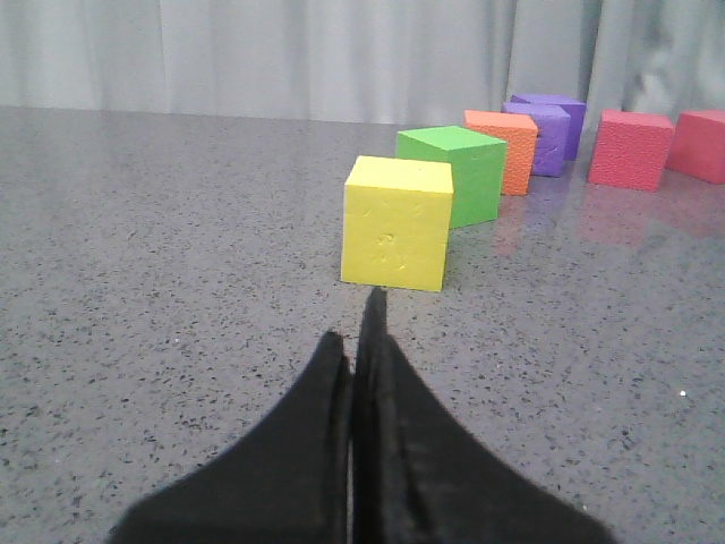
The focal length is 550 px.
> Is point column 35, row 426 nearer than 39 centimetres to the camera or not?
Yes.
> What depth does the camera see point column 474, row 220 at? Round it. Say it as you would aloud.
Forty-three centimetres.
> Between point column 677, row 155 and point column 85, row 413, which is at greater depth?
Point column 677, row 155.
